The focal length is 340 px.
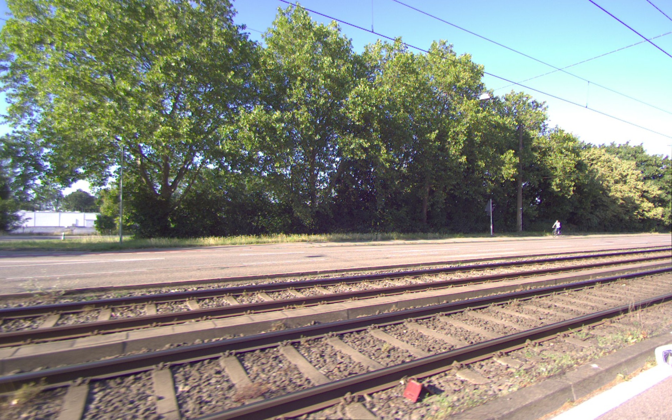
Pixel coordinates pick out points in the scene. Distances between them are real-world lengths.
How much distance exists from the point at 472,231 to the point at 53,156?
34.7 m

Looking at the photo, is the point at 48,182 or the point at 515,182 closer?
the point at 48,182

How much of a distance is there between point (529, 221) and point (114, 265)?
139 ft

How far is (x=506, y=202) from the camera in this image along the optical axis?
129 ft

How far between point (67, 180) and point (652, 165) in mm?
75438

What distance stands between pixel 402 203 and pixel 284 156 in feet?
56.3

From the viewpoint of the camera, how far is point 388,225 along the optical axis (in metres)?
32.2

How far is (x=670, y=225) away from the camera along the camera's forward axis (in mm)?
55462

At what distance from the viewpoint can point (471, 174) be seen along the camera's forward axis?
3252cm

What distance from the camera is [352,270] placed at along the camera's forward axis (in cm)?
936

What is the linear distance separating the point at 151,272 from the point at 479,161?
28.9 meters

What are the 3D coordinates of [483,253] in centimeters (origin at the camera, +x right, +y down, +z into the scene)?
(607, 164, 1444)

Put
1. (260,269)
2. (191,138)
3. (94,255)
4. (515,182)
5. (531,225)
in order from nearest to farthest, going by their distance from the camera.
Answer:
(260,269) < (94,255) < (191,138) < (515,182) < (531,225)

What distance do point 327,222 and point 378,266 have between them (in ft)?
66.7

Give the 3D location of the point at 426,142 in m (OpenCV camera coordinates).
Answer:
(7.42, -5.68, 28.99)

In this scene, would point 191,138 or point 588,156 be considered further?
point 588,156

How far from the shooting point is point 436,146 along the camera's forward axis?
3435cm

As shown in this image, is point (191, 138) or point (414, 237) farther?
point (414, 237)

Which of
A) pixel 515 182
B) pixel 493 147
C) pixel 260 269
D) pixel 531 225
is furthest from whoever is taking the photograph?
pixel 531 225

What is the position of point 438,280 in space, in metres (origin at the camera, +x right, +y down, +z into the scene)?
(2.26, 1.48, 7.82)

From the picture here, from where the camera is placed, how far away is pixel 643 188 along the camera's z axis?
169ft

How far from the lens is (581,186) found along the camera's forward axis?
4005cm

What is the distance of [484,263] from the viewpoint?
11.0 metres
